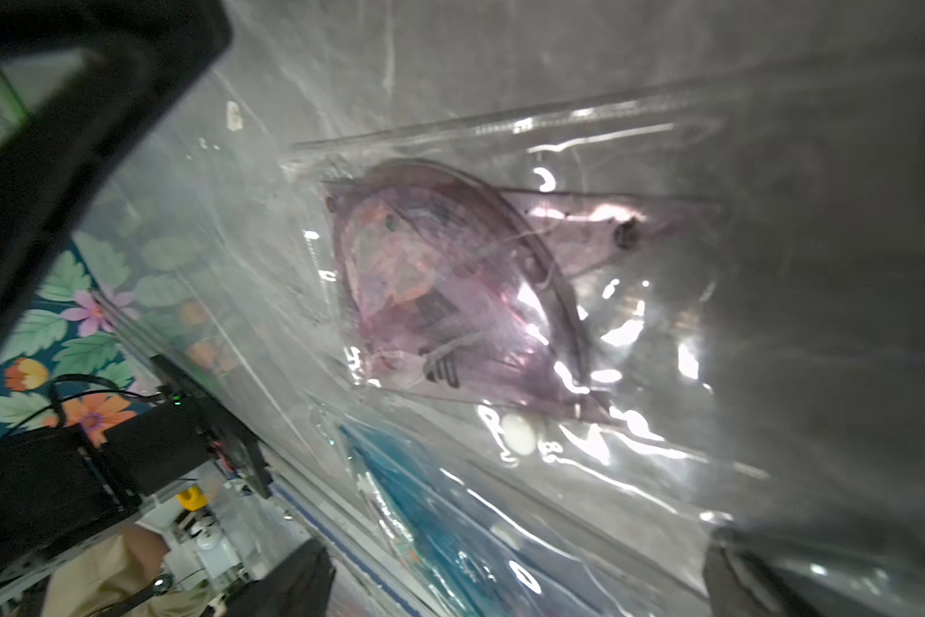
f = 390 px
- Is the teal pouch at x=435, y=528 on the gripper's line, within 4.2 cm? Write 1 for yes and 0 for no.
= 0
- How far does the TCP still need to travel forward to reach the level of the teal pouch at x=435, y=528? Answer in centimeters. Digits only.
= 5.9
